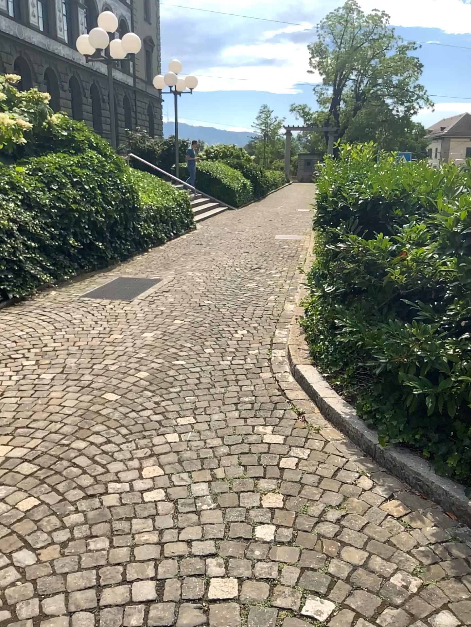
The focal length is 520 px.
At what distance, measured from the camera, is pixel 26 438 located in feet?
9.48

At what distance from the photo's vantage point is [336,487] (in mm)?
2426

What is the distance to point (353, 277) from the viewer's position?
3627 mm

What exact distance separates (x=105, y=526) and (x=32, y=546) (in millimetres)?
286

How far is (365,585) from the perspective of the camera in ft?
6.04

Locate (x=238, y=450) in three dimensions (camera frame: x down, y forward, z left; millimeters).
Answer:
(773, 2797, -18)

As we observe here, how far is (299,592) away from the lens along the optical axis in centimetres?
181

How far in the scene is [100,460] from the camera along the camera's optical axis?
106 inches

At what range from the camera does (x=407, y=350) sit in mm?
2756

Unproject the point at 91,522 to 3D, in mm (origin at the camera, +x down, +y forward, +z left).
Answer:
(904, 2191, 603)

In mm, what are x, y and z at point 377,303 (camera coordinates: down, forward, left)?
(-18, 3285, -901)

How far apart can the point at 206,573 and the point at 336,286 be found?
93.4 inches

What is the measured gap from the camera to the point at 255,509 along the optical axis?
7.45 feet

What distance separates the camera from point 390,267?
3.05 metres

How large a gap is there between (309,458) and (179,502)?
0.73 meters

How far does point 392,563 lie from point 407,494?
47cm

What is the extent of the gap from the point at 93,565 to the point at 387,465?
1.45 m
